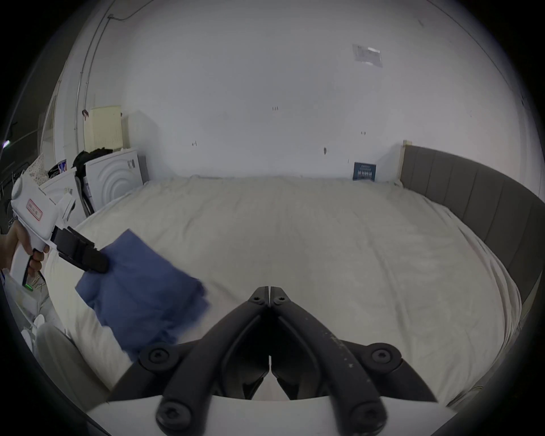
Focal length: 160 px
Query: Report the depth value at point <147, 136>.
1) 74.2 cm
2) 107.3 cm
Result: 2)
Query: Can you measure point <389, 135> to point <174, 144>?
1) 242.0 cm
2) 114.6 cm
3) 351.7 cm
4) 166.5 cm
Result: 4)
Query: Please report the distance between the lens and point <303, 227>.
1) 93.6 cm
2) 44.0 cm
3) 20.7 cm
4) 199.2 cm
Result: 2)
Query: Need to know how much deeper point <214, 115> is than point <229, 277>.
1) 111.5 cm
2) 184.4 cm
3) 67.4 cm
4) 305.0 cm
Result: 3)
